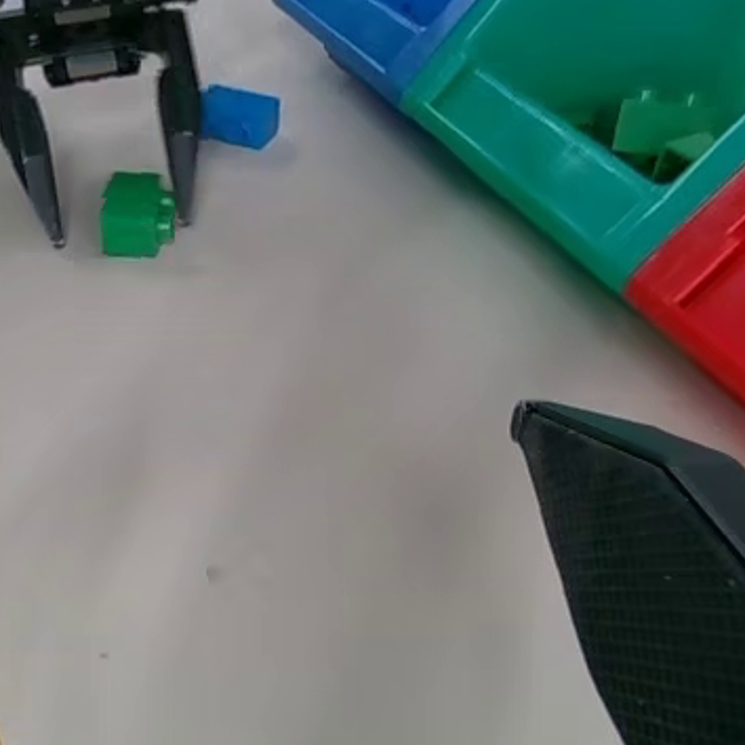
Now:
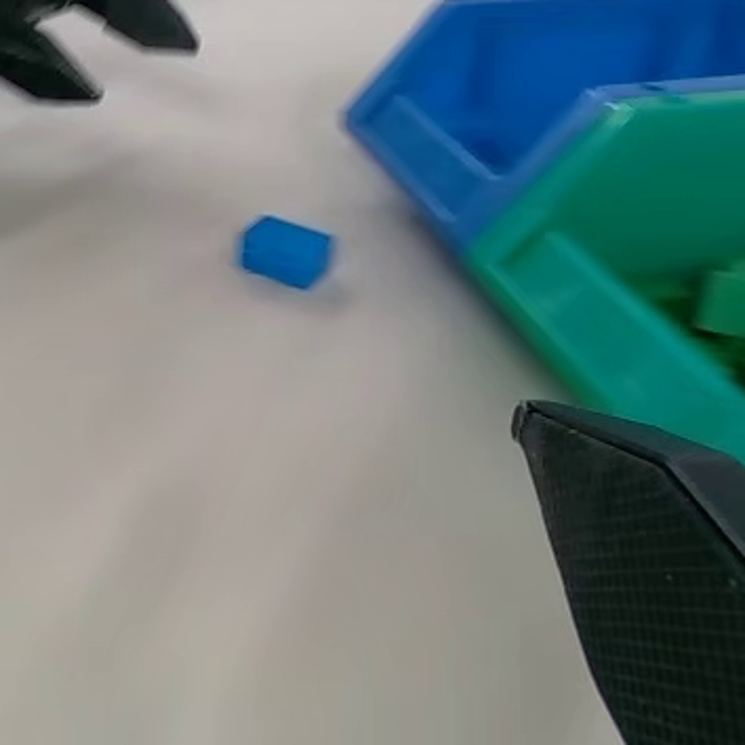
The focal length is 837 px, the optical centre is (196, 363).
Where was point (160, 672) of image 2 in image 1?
[189, 453]
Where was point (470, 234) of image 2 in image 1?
[404, 80]
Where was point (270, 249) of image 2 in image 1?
[223, 115]
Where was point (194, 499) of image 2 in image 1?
[191, 323]
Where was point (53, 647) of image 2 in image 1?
[92, 445]
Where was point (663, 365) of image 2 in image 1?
[580, 166]
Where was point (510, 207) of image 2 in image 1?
[438, 51]
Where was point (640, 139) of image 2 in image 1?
out of view
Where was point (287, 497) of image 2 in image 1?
[271, 314]
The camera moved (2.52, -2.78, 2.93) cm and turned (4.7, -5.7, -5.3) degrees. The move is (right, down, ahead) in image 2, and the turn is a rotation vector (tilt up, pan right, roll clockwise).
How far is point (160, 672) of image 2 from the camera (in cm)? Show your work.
In image 1: (189, 453)
Lens distortion: small
Without the rotation = (189, 453) rotated by (-4.7, 5.7, 5.3) degrees = (261, 526)
Shift in y = 526 - 672 = -146 px
Pixels from centre = 526 - 363 = 163 px
Depth = (focal length · move down - pixels from centre · move ahead) / shift = (837 · (-2.78) - 163 · 2.93) / (-146) = (-2326.86 - 477.59) / (-146) = -2804.45 / (-146) = 19.2 cm
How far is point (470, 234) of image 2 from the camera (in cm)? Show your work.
In image 1: (404, 80)
Lens distortion: small
Without the rotation = (404, 80) rotated by (-4.7, 5.7, 5.3) degrees = (512, 171)
Shift in y = 171 - 234 = -63 px
Pixels from centre = 171 - 363 = -192 px
Depth = (focal length · move down - pixels from centre · move ahead) / shift = (837 · (-2.78) - (-192) · 2.93) / (-63) = (-2326.86 - (-562.56)) / (-63) = -1764.3 / (-63) = 28.0 cm
